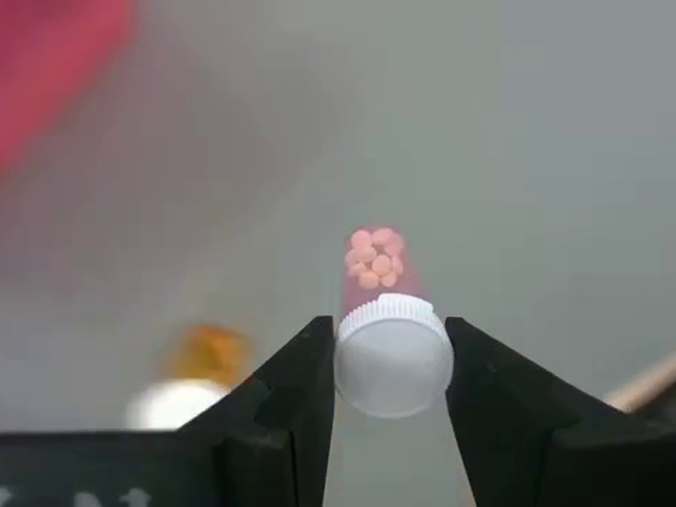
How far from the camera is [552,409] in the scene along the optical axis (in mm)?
63

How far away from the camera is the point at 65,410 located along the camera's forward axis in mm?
262

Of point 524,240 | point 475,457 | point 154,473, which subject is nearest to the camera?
point 154,473

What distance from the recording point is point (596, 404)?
2.55 inches

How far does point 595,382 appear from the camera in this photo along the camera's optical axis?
12.05 inches

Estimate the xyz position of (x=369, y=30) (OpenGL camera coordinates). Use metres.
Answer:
(0.015, 0.107, -0.218)

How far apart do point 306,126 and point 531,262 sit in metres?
0.154

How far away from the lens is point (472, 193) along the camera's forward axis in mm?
251

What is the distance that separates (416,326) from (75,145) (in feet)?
0.663

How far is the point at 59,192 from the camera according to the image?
0.734 ft

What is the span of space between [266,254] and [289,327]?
0.151 ft

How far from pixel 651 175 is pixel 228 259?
0.248m

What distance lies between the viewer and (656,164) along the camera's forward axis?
0.260 metres

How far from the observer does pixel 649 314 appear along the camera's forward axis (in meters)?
0.294

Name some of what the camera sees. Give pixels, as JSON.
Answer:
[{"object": "small clear medicine bottle", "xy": [375, 262]}]

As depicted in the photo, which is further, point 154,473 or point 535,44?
point 535,44

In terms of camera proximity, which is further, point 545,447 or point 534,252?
point 534,252

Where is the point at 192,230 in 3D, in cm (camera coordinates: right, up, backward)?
(-7.5, 1.2, -23.8)
